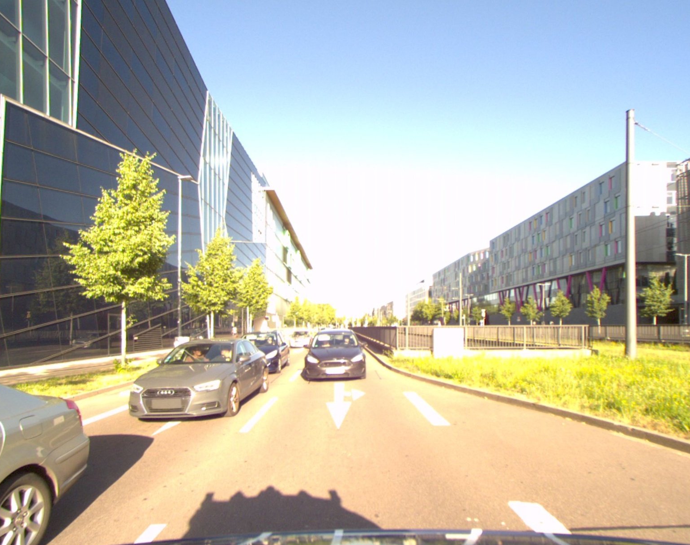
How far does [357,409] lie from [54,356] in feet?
48.5

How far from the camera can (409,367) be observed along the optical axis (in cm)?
1349

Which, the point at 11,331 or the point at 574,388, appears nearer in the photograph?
the point at 574,388

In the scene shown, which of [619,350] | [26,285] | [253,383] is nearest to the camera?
[253,383]

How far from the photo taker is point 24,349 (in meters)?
14.8

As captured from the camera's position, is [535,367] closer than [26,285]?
Yes

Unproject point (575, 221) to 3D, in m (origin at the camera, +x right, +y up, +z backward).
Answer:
(45.00, 9.45, -82.31)

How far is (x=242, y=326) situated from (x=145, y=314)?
23483 mm

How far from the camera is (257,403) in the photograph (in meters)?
8.95

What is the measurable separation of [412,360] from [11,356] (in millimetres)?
14407

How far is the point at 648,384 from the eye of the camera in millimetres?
9284

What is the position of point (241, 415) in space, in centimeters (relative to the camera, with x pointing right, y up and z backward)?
(-208, -285, -778)

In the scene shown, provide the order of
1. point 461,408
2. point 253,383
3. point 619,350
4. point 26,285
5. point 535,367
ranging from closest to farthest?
point 461,408 → point 253,383 → point 535,367 → point 26,285 → point 619,350

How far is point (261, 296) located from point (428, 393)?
85.0 ft

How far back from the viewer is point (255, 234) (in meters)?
56.2

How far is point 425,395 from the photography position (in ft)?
30.6

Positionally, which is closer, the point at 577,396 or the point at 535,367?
the point at 577,396

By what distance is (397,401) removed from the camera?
8669 millimetres

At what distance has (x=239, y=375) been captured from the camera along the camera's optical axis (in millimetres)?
7665

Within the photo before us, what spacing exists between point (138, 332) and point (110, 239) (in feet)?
38.8

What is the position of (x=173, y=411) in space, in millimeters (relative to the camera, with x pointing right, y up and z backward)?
(-2860, -2315, -6479)

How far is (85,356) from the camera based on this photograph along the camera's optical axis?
60.0 ft

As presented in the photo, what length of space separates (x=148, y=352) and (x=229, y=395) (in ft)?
65.7
